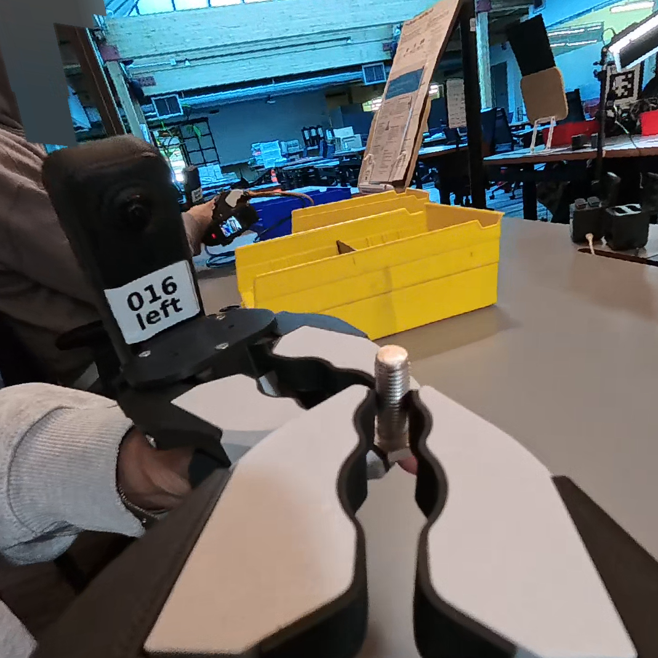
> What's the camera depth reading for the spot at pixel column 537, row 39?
about 2566 millimetres
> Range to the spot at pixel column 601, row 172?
about 2224 millimetres
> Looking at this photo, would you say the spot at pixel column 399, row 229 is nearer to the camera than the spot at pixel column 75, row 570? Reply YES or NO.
YES
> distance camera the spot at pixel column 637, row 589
about 62 millimetres
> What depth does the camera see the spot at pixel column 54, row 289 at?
about 1069 millimetres
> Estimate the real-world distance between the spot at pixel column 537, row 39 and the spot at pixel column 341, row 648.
about 3041 millimetres
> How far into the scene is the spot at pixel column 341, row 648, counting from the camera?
about 66 millimetres
